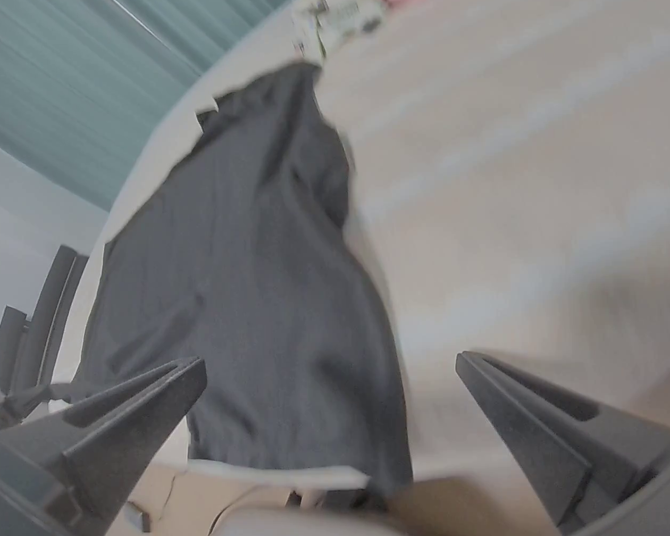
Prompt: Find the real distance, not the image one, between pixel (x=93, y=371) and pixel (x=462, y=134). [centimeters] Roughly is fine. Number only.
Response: 53

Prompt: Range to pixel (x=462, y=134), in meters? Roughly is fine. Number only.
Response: 0.14

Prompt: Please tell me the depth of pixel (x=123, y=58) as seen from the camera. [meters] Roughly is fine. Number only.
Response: 1.09

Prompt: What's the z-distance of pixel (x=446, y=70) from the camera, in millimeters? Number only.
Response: 166

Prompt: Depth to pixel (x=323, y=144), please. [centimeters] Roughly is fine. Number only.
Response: 19

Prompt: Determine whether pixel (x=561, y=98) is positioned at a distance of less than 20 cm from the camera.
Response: Yes.

